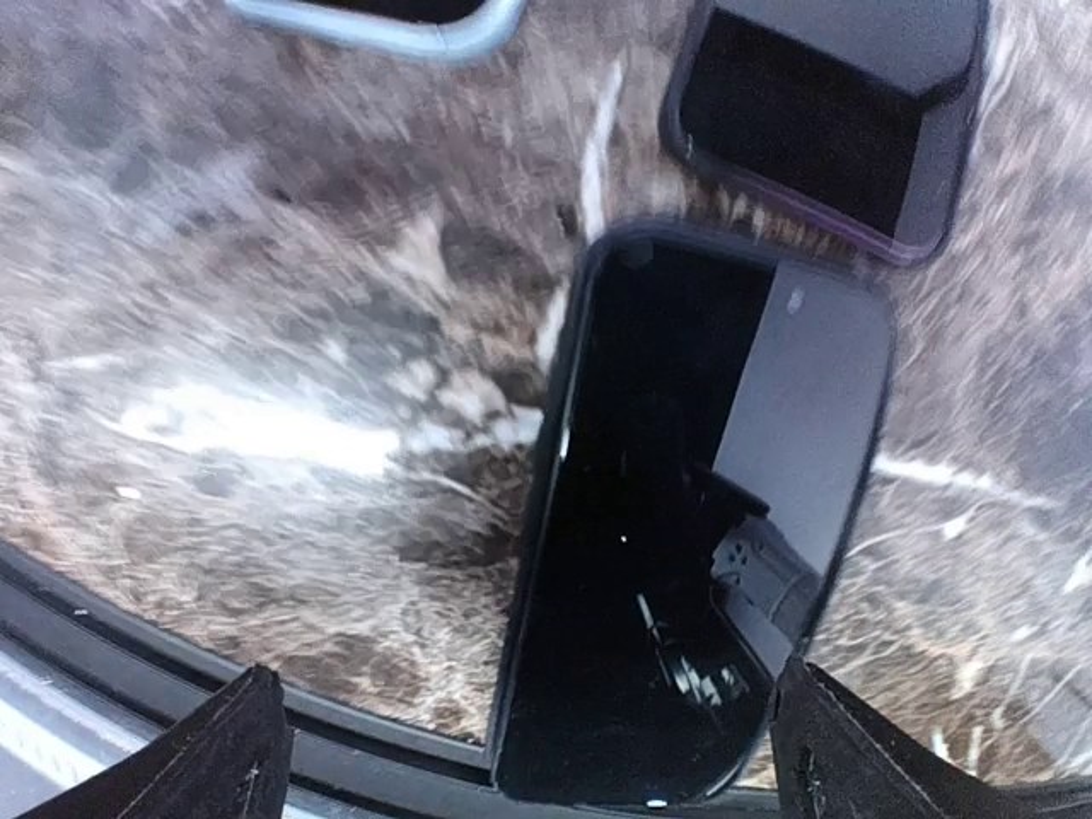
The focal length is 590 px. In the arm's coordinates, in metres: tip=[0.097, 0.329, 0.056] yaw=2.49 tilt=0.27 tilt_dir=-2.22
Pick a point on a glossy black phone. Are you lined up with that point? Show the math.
Glossy black phone: pixel (683, 565)
Spot straight below the gripper: (533, 607)
Offset right in the picture: about 0.034 m
Offset up in the picture: about 0.011 m
Picture right, in the arm's axes = (cos(yaw), sin(yaw)) = (cos(2.49), sin(2.49)) = (-0.795, 0.606)
Picture up, in the arm's axes = (-sin(yaw), cos(yaw)) = (-0.606, -0.795)
Move = offset right * picture right + offset up * picture up = 0.034 * (-0.795, 0.606) + 0.011 * (-0.606, -0.795) = (-0.034, 0.012) m
New position = tip + move = (0.097, 0.329) + (-0.034, 0.012) = (0.063, 0.341) m
Length of the move = sqrt((-0.034)^2 + 0.012^2) = 0.036 m
Lined up (within 0.02 m)? 0.036 >= 0.02, so no
